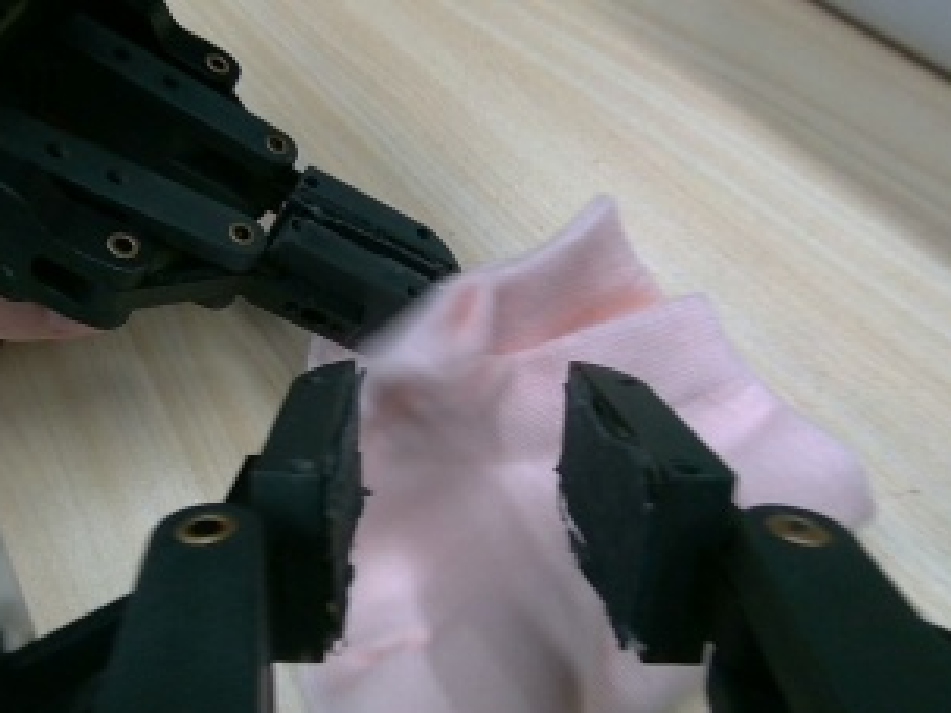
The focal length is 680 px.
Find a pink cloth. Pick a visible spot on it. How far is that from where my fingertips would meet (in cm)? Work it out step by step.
Where the fingertips would meet: at (457, 416), depth ≈ 11.2 cm
Pink cloth: at (481, 667), depth ≈ 12.6 cm
Forward = object depth − fingertip depth = 12.6 − 11.2 = 1.4 cm
Right of the fingertips ≈ 0.6 cm
Down from the fingertips ≈ 4.7 cm
Straight-line distance = √(forward² + right² + down²) = √(1.4² + 0.6² + 4.7²) = 4.9 cm
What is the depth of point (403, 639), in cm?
12.8
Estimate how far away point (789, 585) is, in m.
0.058
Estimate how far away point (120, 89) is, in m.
0.130
